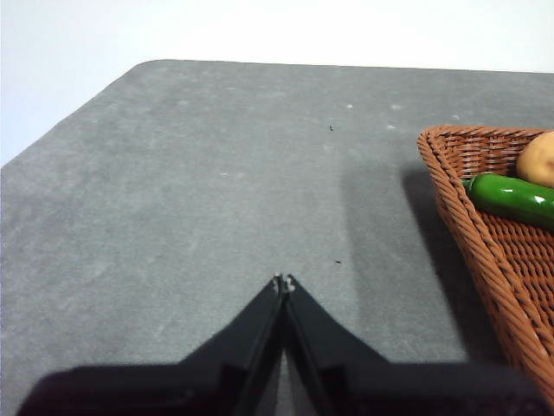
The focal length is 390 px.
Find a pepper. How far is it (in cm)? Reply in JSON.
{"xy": [518, 199], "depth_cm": 30.9}
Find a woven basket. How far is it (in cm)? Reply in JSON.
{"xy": [511, 288], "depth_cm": 19.7}
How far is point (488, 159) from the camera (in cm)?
36.1
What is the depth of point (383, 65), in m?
0.724
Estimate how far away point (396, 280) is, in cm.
28.7
